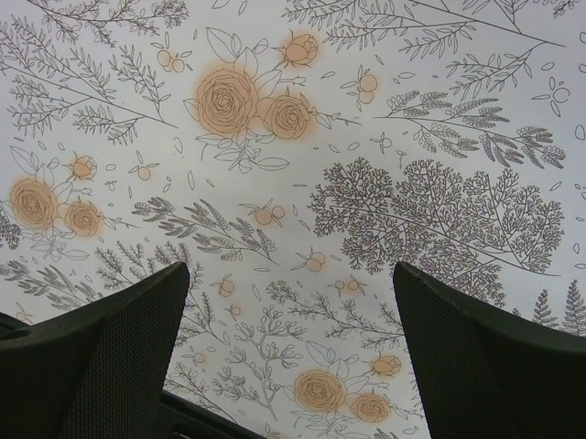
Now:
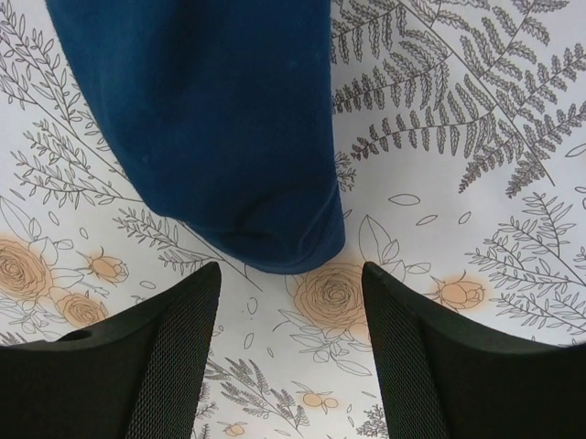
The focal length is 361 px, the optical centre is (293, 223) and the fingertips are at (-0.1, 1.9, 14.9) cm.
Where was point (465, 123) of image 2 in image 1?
out of view
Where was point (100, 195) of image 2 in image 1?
[60, 110]
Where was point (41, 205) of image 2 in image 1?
[33, 139]
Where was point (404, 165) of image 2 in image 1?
out of view
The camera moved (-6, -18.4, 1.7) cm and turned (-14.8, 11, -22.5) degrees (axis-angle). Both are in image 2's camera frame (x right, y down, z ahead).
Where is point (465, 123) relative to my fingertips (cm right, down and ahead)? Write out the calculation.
Match in image 1: out of view, so can't triangulate
Depth by eye ≈ 13.1 cm
Right of the camera = (x - centre x) · depth / focal length = (465 - 293) · 13.1 / 361 = 6.2 cm
Down from the camera = (y - centre y) · depth / focal length = (123 - 223) · 13.1 / 361 = -3.6 cm
Offset = (right, down, depth) - fingertips = (6.2, -3.6, 13.1) - (-0.1, 1.9, 14.9) = (6.3, -5.5, -1.8) cm
Would closing now pinch that exact spot? no
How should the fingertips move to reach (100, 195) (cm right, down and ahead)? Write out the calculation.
Match in image 1: (60, 110)
Lens distortion: small
Corrected for the turn = (60, 110) rotated by (14.8, -11, 22.5) degrees = (0, -166)
Shift in y = -166 - 195 = -361 px
Pixels from centre = -166 - 223 = -389 px
Depth = (focal length · move down - pixels from centre · move ahead) / shift = (361 · (-18.4) - (-389) · 1.7) / (-361) = (-6642.4 - (-661.3)) / (-361) = -5981.1 / (-361) = 16.6 cm
Right of the camera = (x - centre x) · depth / focal length = (100 - 293) · 16.6 / 361 = -8.9 cm
Down from the camera = (y - centre y) · depth / focal length = (195 - 223) · 16.6 / 361 = -1.3 cm
Offset = (right, down, depth) - fingertips = (-8.9, -1.3, 16.6) - (-0.1, 1.9, 14.9) = (-8.8, -3.2, 1.7) cm
Would closing now pinch that exact spot? no
